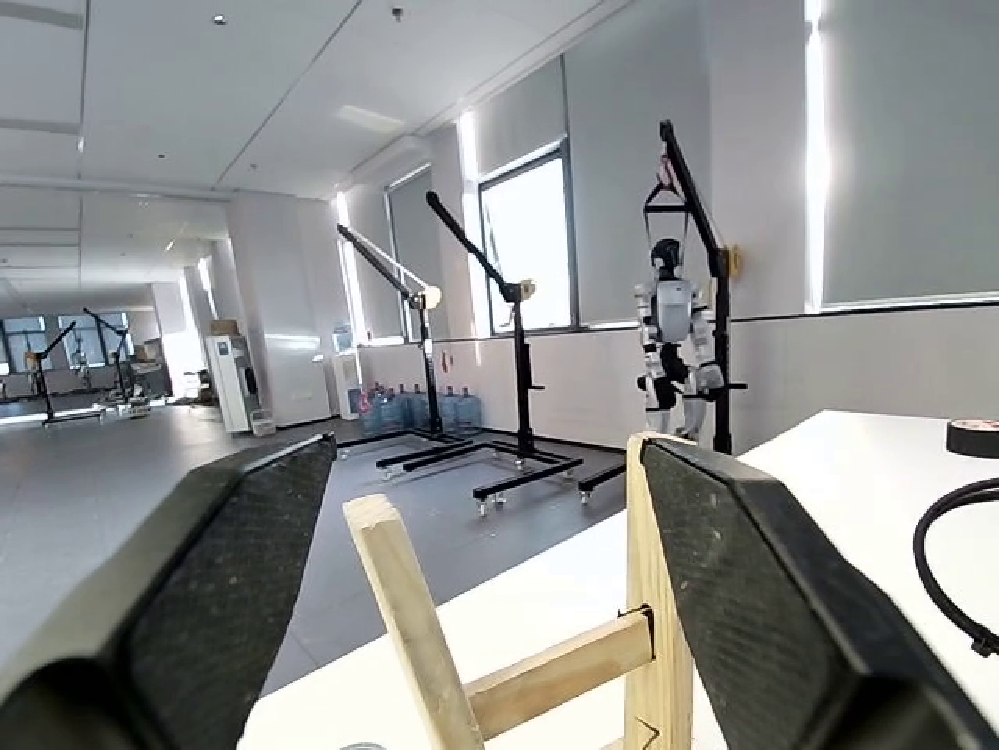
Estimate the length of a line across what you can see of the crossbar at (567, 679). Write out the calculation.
True size: about 2.3 cm
Edges: (553, 648), (576, 697)
Size in pixels = sqrt((576 - 553)^2 + (697 - 648)^2) = 54 px
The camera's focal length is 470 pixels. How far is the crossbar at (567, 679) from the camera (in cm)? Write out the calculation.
Depth = focal length * true size / size in pixels = 470 * 2.3 / 54 = 20.0 cm
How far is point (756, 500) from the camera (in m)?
0.07
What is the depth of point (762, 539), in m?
0.06
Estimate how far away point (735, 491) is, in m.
0.07
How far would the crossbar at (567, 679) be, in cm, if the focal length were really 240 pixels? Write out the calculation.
Depth = focal length * true size / size in pixels = 240 * 2.3 / 54 = 10.2 cm
